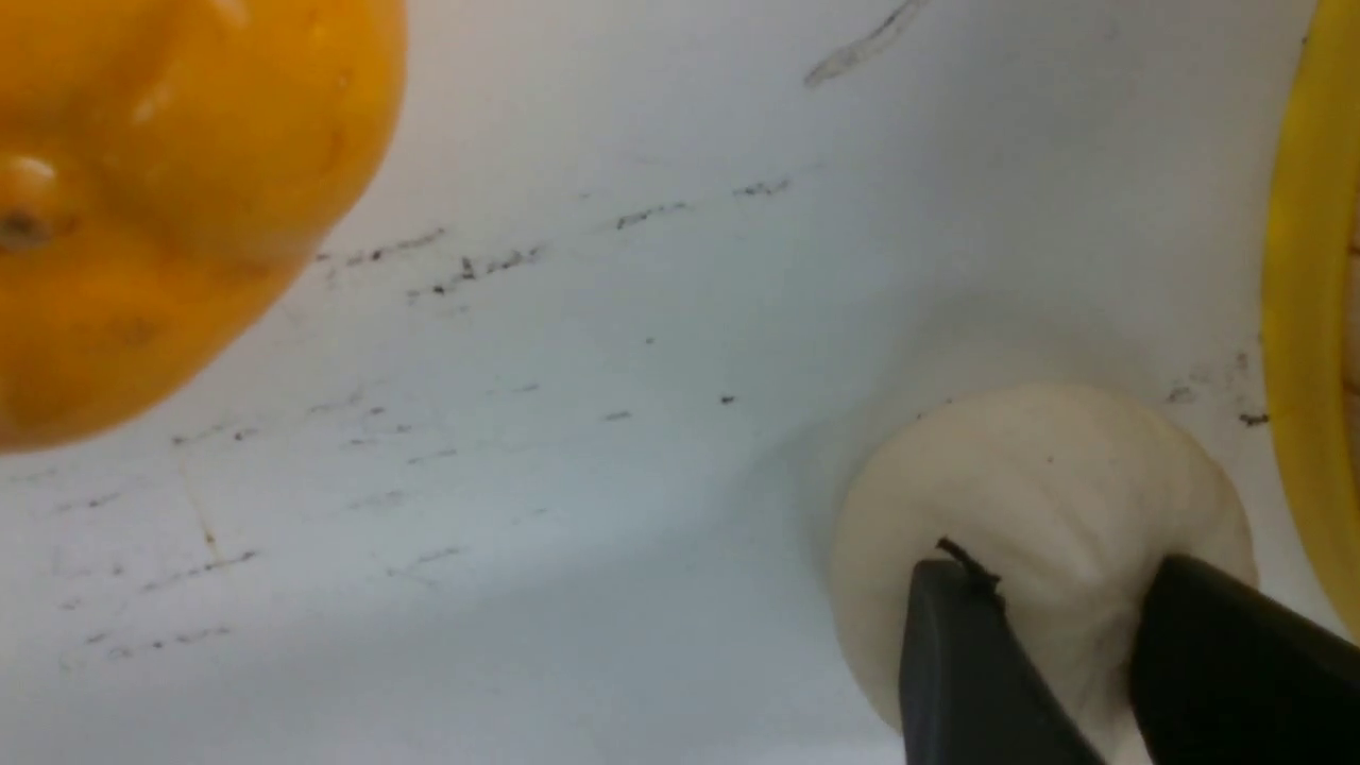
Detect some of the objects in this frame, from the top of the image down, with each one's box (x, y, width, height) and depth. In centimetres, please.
- orange pumpkin: [0, 0, 405, 452]; 7.5 cm
- yellow bowl: [1262, 0, 98, 636]; 12.6 cm

